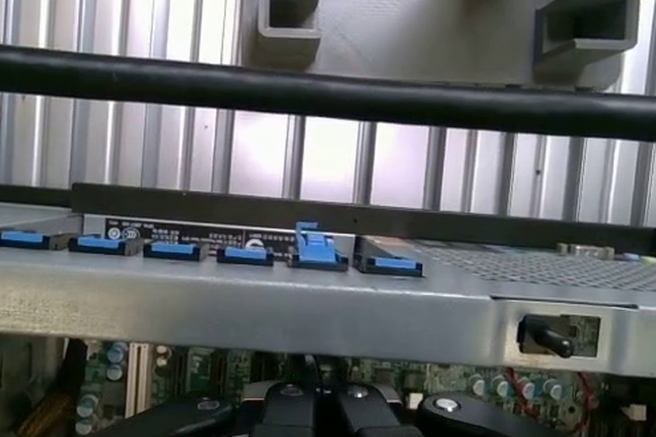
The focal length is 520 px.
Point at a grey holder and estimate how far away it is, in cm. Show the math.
Location: (584, 27)
Opposite edges: (534, 31), (636, 31)
Apparent size = 636 - 534 = 102 px
Actual size ≈ 4.8 cm
Distance from the camera = focal length * actual size / apparent size = 520 * 4.8 / 102 = 24.5 cm
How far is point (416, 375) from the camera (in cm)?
27.3
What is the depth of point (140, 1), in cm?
28.3
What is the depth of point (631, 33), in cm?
24.5
